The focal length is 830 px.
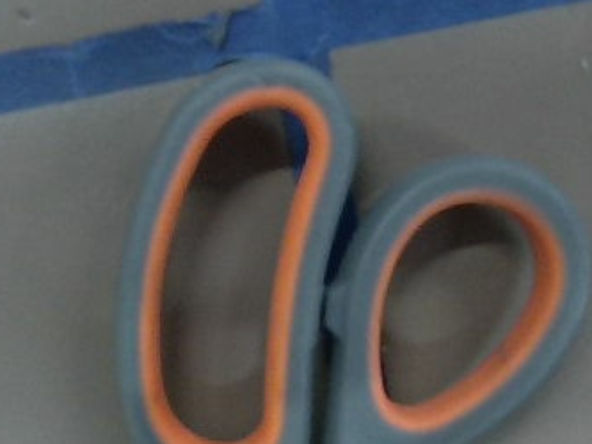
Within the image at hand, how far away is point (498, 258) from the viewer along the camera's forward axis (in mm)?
154

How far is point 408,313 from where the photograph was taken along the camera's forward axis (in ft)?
0.501

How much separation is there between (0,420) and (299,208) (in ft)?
0.218

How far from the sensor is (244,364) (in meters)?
0.150

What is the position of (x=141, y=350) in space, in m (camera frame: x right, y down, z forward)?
(-0.027, 0.022, 0.141)

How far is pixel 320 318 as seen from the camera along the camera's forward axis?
144 millimetres

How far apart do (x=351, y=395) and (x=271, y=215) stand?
35mm

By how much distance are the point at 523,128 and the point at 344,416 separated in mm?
61

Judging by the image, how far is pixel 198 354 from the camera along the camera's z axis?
0.488ft

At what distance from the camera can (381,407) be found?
142 millimetres

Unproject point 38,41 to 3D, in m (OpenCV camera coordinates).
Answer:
(-0.044, -0.031, 0.143)

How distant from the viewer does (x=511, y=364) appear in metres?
0.150

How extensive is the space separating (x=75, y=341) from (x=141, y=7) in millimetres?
60

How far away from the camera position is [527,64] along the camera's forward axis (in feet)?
0.503

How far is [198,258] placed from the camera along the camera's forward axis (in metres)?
0.148

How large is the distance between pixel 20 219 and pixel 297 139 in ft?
0.168

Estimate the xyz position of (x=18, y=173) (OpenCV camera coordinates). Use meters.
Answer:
(-0.049, -0.009, 0.144)

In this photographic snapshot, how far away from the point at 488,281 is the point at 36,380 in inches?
3.33
